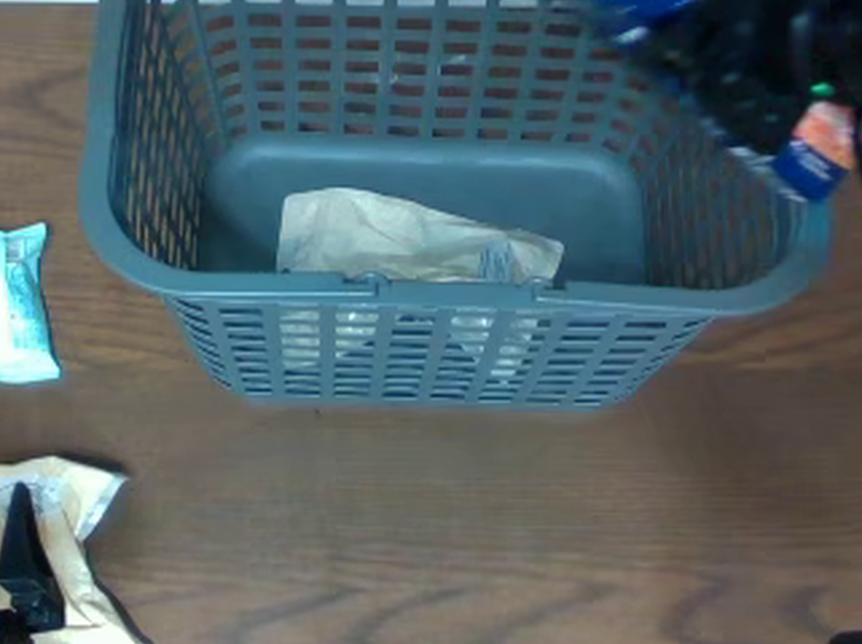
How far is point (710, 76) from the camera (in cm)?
54.3
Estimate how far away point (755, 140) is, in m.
0.565
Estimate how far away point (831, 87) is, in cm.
50.8
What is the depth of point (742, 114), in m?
0.557
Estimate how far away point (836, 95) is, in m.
0.511
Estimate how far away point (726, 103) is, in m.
0.551
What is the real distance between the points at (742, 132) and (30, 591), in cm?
44.9
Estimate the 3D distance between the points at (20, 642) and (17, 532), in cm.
6.4
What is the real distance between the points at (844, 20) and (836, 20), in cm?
0.6
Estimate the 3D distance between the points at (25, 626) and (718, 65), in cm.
48.8
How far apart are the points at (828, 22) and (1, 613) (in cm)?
50.3
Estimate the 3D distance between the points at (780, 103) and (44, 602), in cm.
46.7
